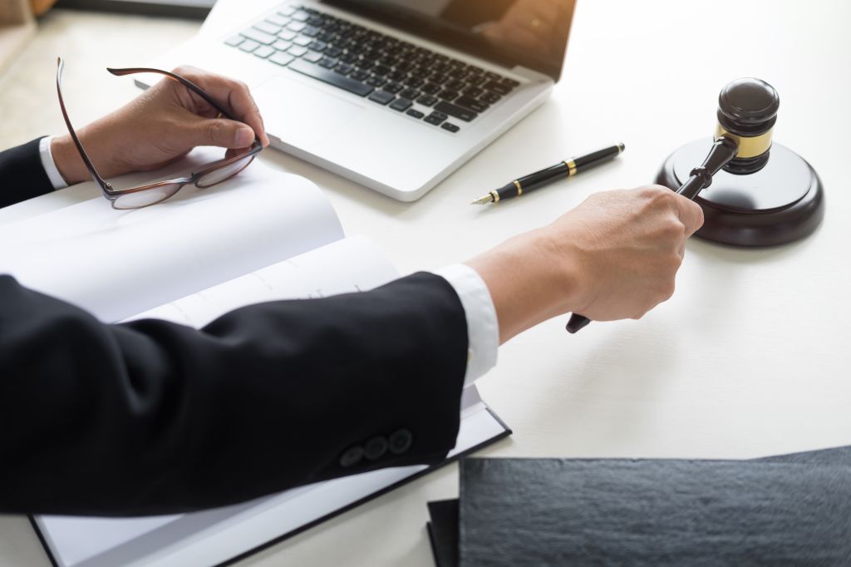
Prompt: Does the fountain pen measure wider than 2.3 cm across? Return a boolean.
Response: False

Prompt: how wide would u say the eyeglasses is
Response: The real-world width of the eyeglasses is close to 13.3 cm.

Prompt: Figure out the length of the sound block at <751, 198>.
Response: End to end, the sound block at <751, 198> spans about 12.3 cm.

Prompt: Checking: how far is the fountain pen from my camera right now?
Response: The fountain pen sits 100.5 cm from the camera.

